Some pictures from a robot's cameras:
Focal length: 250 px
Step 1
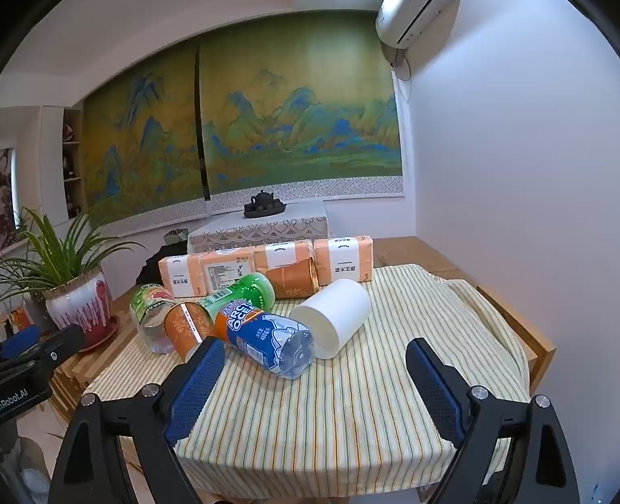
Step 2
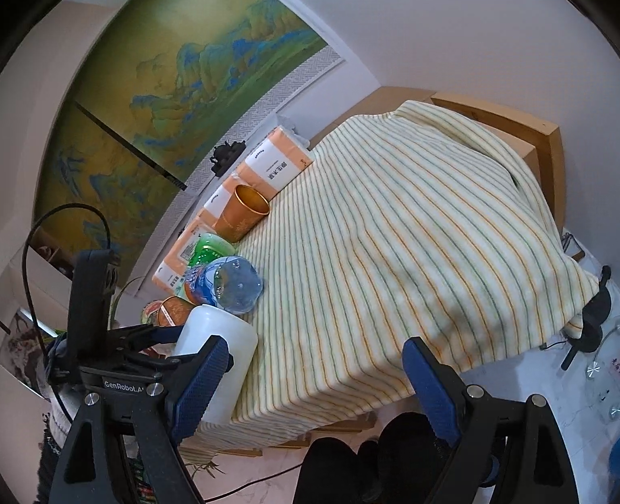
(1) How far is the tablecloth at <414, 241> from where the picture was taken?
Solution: about 0.17 metres
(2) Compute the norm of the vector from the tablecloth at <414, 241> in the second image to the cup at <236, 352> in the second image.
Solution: about 0.17 metres
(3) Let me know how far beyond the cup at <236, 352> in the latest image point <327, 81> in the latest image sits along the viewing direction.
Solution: about 1.21 metres
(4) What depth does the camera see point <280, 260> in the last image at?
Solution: about 0.29 metres
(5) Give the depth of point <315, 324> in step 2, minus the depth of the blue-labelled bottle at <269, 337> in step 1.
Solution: -0.05 metres
